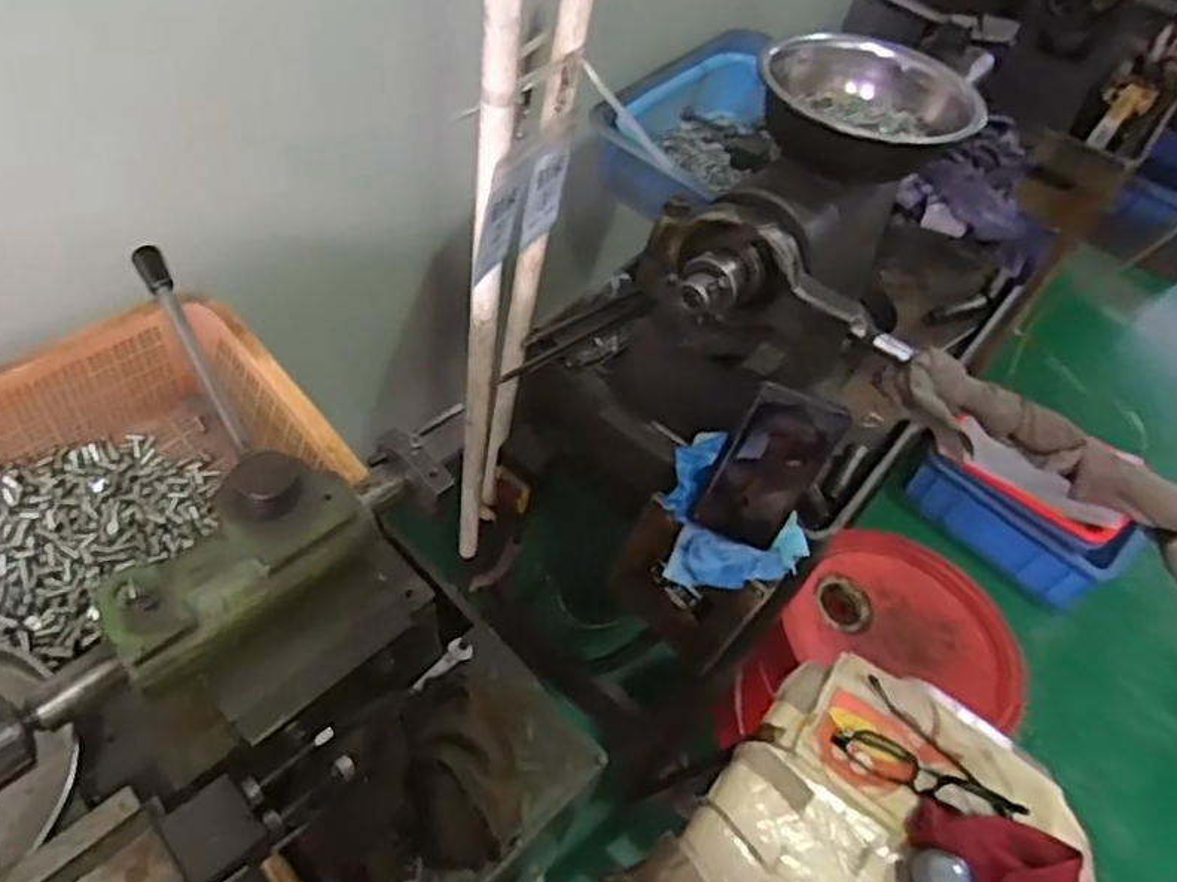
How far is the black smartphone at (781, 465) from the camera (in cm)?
69.4
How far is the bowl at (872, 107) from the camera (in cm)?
71.1
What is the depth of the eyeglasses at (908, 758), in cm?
63.6
